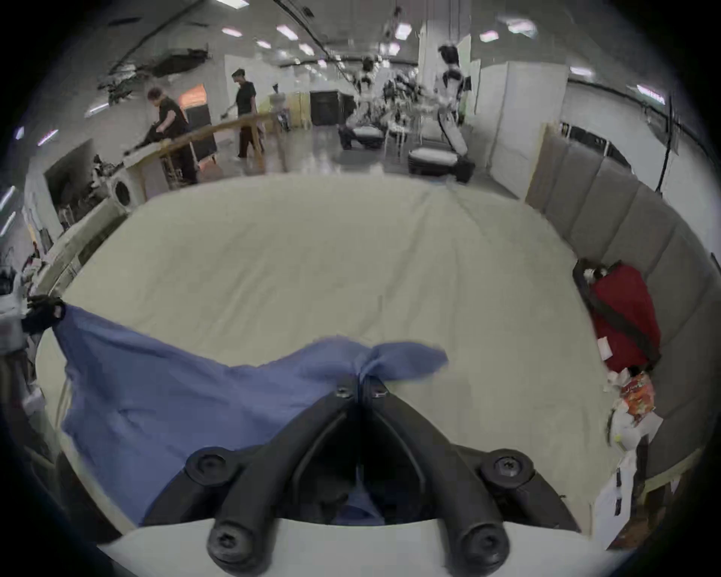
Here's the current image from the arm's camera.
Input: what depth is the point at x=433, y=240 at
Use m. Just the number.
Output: 0.440
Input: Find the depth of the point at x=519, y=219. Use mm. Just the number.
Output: 569
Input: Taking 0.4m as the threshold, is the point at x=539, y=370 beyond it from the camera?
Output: no
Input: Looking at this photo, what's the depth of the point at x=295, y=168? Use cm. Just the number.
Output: 234.1
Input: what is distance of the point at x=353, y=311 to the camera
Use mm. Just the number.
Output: 308
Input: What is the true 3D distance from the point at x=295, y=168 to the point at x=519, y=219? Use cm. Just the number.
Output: 257.3
